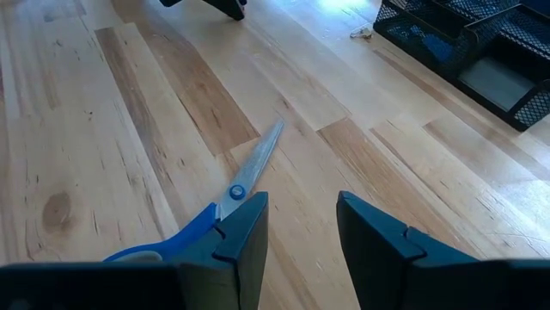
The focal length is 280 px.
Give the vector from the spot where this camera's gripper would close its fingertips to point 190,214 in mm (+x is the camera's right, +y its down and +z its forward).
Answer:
(-72, 22, 82)

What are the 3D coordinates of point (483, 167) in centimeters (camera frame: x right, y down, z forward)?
(17.0, 1.0, 23.3)

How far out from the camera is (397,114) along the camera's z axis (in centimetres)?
26.5

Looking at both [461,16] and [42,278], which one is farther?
[461,16]

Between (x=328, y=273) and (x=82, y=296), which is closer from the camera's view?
(x=82, y=296)

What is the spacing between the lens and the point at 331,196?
207 millimetres

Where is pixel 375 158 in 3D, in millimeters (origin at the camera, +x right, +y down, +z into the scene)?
(79, 2, 232)

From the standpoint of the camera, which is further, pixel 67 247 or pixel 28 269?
pixel 67 247

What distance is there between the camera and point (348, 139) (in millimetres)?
242

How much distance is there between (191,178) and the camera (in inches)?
8.22

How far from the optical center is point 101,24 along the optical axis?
0.325m

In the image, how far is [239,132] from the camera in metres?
0.239

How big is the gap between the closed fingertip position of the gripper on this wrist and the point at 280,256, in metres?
0.083

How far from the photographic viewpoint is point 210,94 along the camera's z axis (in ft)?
0.870

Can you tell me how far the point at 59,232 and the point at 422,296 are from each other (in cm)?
21.1

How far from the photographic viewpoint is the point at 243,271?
0.063 m

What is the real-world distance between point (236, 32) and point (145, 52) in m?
0.106

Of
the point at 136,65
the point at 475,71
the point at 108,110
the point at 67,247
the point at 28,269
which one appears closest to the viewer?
the point at 28,269

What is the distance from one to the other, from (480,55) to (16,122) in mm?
472

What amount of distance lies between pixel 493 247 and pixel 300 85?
205 mm

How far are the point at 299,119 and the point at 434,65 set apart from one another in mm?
176

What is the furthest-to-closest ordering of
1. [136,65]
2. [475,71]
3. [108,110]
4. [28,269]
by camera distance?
[475,71], [136,65], [108,110], [28,269]

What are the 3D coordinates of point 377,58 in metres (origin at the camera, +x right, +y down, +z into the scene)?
(0.111, -0.110, 0.319)

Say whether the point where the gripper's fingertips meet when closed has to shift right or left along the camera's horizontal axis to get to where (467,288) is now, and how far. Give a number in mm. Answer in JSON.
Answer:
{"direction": "right", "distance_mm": 19}

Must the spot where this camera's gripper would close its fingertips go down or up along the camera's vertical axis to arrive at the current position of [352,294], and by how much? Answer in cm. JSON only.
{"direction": "down", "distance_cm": 6.4}

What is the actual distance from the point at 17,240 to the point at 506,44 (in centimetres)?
49.0

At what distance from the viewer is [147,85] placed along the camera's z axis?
0.877 ft
